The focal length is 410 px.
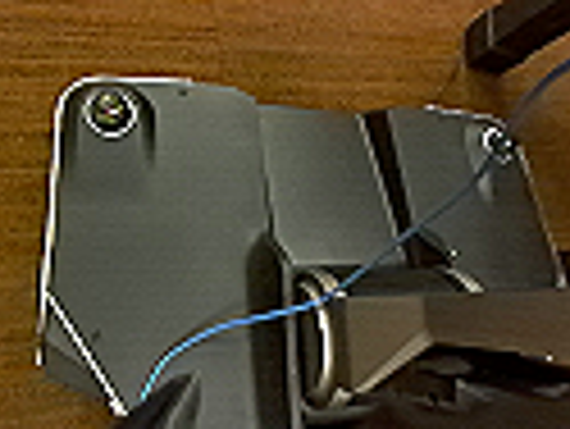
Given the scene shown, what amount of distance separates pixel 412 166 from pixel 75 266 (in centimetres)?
44.4

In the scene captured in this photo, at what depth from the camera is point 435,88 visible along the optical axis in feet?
2.420

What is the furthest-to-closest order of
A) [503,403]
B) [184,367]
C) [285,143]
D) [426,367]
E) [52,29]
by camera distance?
[52,29]
[285,143]
[184,367]
[426,367]
[503,403]

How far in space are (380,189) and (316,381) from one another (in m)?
0.307

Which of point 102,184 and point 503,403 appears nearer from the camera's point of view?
point 503,403

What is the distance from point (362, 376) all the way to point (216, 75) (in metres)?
0.667

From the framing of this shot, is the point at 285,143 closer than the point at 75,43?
Yes

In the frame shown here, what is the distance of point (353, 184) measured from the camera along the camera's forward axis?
1.899 ft

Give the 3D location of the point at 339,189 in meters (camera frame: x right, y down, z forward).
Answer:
(0.073, -0.034, 0.567)

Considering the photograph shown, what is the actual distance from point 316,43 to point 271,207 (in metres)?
0.471

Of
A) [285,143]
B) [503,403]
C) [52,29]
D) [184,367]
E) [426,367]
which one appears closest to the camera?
[503,403]

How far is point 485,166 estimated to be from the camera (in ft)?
2.084

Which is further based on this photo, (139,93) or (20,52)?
(20,52)

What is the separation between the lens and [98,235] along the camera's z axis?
1.340 feet

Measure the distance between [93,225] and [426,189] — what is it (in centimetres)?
42.7

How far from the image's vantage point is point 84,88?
44.3 cm

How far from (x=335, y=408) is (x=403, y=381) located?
0.100 meters

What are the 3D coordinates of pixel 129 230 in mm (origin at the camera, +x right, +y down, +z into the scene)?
(-161, 17, 419)

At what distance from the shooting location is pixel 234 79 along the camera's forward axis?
0.825 metres

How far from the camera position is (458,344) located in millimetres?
282

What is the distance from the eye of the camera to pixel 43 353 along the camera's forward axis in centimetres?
38.2

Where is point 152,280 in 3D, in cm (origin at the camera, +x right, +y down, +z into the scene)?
(-13.4, 6.7, 40.9)

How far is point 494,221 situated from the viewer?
24.10 inches
